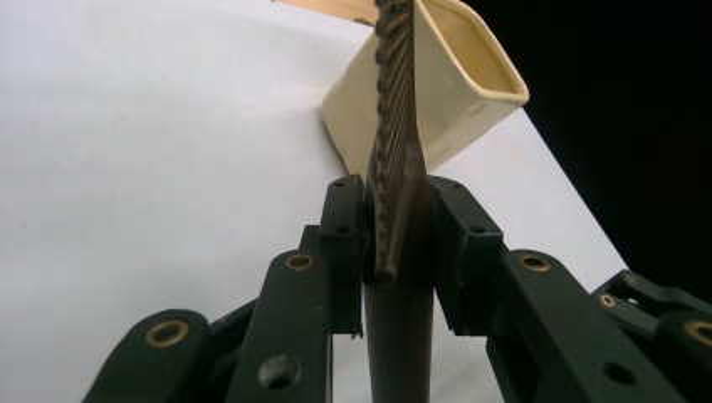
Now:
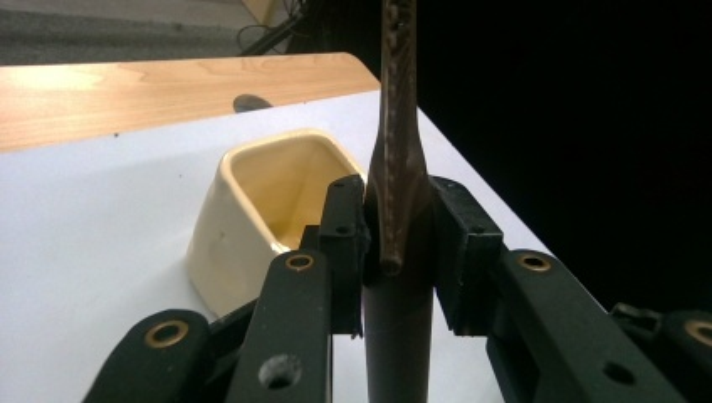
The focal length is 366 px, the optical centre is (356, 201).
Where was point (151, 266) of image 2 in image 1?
[292, 102]
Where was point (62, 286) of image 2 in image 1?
[229, 87]
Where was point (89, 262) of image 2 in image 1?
[249, 79]
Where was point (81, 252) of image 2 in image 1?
[243, 70]
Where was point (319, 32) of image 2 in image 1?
hidden
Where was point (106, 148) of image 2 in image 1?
[265, 7]
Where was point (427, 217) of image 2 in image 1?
on the gripper
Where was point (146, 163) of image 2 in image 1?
[293, 30]
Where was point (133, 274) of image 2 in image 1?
[279, 101]
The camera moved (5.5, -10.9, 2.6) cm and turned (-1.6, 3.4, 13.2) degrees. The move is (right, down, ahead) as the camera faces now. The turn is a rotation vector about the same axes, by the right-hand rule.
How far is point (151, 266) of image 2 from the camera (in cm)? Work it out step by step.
Same point in image 1: (292, 102)
Lens distortion: small
With the camera's turn undone = (292, 102) rotated by (1.6, -3.4, -13.2) degrees = (246, 110)
Parallax in y = 110 - 266 = -156 px
Pixels from centre = 110 - 201 = -91 px
Depth = (focal length * move down - pixels from centre * move ahead) / parallax = (366 * (-10.9) - (-91) * 2.6) / (-156) = (-3989.4 - (-236.6)) / (-156) = -3752.8 / (-156) = 24.1 cm
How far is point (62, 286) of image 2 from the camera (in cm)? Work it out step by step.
Same point in image 1: (229, 87)
Lens distortion: small
With the camera's turn undone = (229, 87) rotated by (1.6, -3.4, -13.2) degrees = (178, 109)
Parallax in y = 109 - 286 = -177 px
Pixels from centre = 109 - 201 = -92 px
Depth = (focal length * move down - pixels from centre * move ahead) / parallax = (366 * (-10.9) - (-92) * 2.6) / (-177) = (-3989.4 - (-239.2)) / (-177) = -3750.2 / (-177) = 21.2 cm
